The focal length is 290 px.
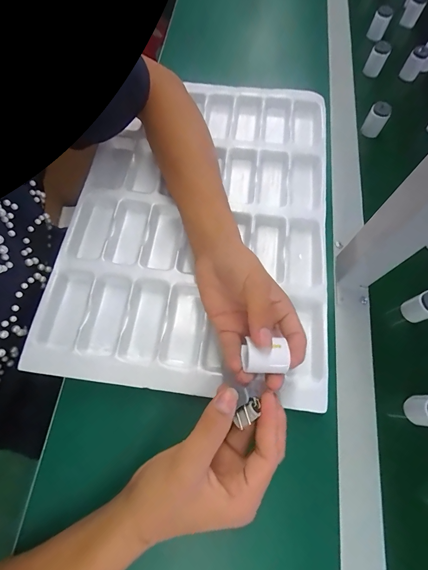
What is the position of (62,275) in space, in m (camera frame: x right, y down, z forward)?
(-0.173, -0.011, 0.336)

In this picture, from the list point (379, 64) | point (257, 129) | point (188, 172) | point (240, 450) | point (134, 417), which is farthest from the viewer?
point (379, 64)

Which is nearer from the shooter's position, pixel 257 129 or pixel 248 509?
pixel 248 509

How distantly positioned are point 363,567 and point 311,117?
54.2 centimetres

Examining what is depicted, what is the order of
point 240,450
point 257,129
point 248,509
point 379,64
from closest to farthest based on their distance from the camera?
point 248,509 < point 240,450 < point 257,129 < point 379,64

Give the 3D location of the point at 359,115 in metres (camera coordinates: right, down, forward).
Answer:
(0.231, -0.269, 0.466)

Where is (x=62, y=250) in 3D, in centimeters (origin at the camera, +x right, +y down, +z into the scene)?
(-17.7, -4.1, 34.5)

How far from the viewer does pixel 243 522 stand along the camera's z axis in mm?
214

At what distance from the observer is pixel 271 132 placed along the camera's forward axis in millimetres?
438

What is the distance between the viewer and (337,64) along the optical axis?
521mm

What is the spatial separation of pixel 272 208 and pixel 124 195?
197 mm

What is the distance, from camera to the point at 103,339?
1.091ft

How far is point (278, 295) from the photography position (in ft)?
0.98

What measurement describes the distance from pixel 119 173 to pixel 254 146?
19.2 centimetres

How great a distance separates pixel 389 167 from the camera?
480mm

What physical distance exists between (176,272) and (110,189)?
0.487 ft

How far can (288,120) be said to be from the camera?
440 mm

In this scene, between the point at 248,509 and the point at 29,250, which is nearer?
the point at 248,509

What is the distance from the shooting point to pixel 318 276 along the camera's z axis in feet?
1.15

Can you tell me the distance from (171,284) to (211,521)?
22.1 cm

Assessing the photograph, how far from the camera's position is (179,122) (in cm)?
34.9

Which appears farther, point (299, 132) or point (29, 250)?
point (299, 132)

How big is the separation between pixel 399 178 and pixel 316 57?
268 mm
